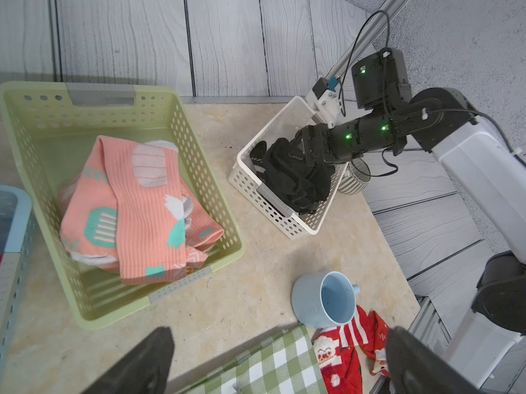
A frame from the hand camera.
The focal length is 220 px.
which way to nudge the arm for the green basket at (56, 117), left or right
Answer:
left
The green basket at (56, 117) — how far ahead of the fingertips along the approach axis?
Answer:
10.6 inches
